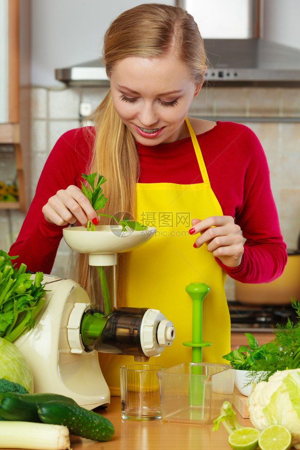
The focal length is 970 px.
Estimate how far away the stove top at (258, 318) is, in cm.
375.2
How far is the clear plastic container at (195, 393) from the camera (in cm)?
172.2
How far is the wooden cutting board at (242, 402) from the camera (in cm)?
179.8
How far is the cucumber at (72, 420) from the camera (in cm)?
162.0
